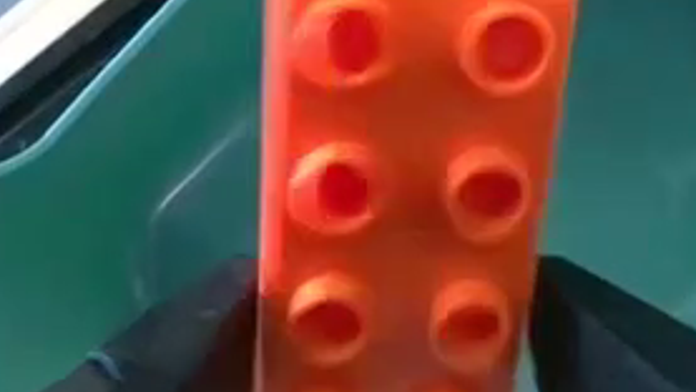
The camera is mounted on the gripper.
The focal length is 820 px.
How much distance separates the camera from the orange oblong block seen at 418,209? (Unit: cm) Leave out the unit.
9.4

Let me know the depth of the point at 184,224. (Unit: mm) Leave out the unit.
233

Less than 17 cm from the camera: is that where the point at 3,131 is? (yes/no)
No

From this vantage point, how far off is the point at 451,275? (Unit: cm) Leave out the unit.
9.6

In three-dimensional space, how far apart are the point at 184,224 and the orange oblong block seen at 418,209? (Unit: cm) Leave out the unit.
15.0

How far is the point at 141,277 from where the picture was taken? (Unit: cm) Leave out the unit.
23.5

